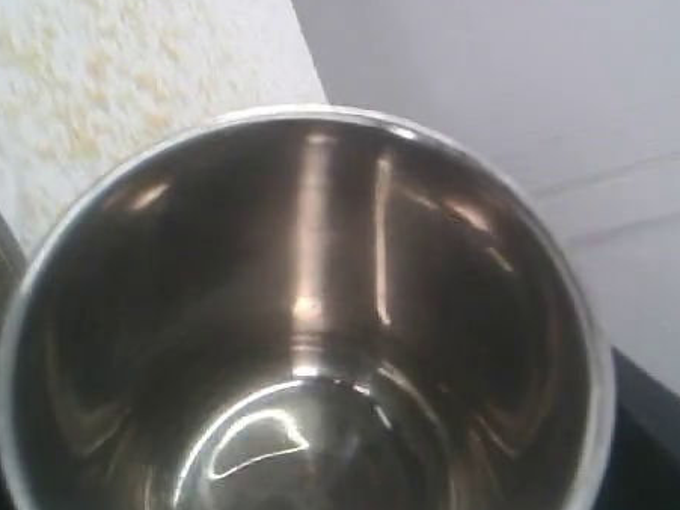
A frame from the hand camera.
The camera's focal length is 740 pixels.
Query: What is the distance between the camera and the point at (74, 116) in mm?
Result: ~350 millimetres.
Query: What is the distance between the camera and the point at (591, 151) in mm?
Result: ~778 millimetres.
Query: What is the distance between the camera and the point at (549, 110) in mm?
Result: ~790 millimetres.
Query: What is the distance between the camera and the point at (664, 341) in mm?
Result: ~763 millimetres.
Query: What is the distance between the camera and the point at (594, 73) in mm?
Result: ~770 millimetres.
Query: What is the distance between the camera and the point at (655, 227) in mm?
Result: ~760 millimetres.
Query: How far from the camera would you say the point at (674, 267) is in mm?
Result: ~755 millimetres.
